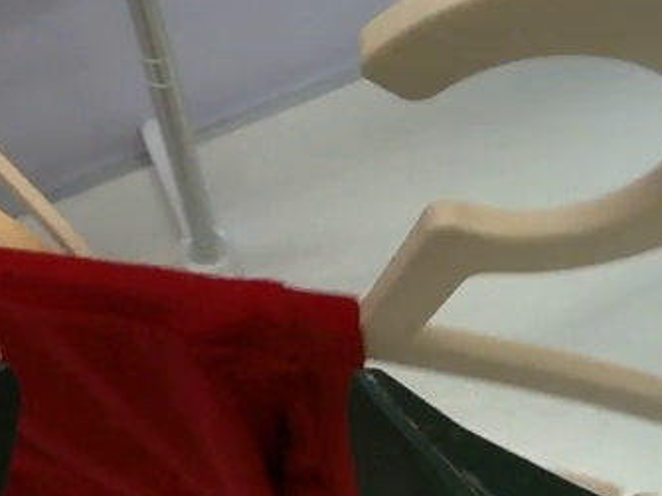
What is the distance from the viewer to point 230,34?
0.807 metres

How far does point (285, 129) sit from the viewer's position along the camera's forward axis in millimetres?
871

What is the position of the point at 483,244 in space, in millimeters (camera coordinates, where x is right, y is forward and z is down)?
(33, 179, -1)

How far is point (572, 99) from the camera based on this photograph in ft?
2.966

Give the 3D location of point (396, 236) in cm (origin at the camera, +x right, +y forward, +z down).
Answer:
(6.2, 79.0, -1.1)

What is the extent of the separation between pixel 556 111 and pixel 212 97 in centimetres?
37.4

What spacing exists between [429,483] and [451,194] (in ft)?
2.425

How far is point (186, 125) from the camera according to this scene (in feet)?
1.939

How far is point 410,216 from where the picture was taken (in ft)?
2.642

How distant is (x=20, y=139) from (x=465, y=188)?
458mm

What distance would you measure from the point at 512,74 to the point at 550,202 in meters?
0.186

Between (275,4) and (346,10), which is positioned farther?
(346,10)

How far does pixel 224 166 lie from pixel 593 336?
1.317ft

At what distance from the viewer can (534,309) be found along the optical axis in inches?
29.39

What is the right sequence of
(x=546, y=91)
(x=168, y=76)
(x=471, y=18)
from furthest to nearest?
(x=546, y=91), (x=168, y=76), (x=471, y=18)

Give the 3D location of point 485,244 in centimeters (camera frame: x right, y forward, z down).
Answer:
(3.3, 17.9, -0.1)

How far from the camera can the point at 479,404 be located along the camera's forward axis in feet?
2.259

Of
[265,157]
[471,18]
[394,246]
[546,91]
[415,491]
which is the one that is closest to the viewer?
[415,491]

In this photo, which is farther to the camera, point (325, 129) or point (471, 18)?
point (325, 129)

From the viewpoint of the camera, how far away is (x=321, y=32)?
34.40 inches

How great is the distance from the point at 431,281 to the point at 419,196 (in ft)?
2.072

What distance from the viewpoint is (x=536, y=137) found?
2.853 feet

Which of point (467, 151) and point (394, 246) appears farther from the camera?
point (467, 151)
